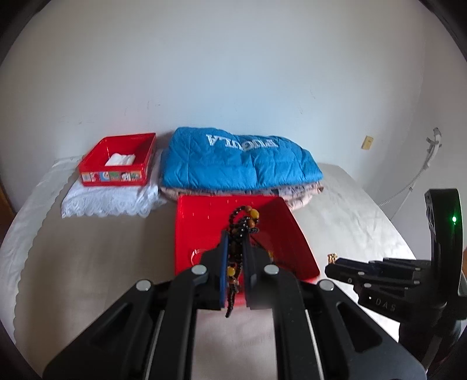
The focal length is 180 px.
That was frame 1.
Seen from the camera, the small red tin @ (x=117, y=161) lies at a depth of 0.517 m.
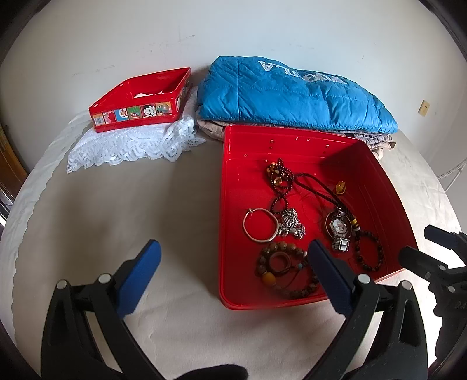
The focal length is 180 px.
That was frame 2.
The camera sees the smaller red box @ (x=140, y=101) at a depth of 0.296 m.
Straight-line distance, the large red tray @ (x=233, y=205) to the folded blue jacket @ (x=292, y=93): 0.229 m.
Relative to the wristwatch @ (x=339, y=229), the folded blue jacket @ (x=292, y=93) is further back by 0.069 m.
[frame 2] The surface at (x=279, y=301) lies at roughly 0.166 m from the camera.
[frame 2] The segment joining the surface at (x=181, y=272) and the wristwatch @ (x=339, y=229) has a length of 0.211 m.
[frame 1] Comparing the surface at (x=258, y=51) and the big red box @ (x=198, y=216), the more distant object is the surface at (x=258, y=51).
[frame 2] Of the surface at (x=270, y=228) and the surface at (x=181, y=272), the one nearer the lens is the surface at (x=181, y=272).
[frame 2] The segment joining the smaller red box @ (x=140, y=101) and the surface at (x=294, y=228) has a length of 0.364 m.
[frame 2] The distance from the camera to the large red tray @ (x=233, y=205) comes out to 0.244 m.
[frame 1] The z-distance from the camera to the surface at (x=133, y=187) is 0.444 m.
